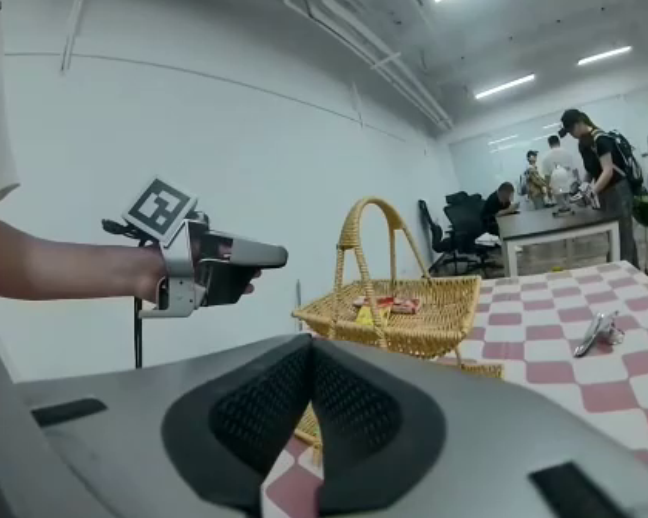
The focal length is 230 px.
Seen from the camera, which is farther off, the point at (455, 39) or the point at (235, 184)?

My answer is the point at (455, 39).

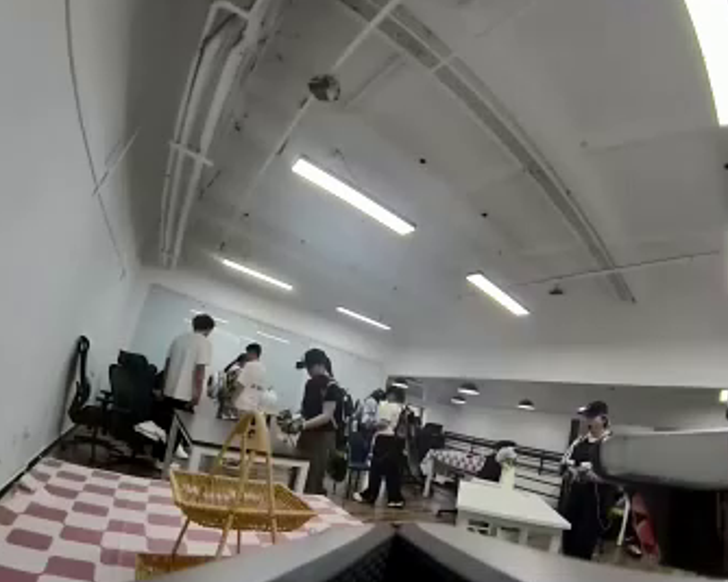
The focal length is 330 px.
Seen from the camera, which is farther off, the point at (443, 79) or the point at (463, 162)?

My answer is the point at (463, 162).

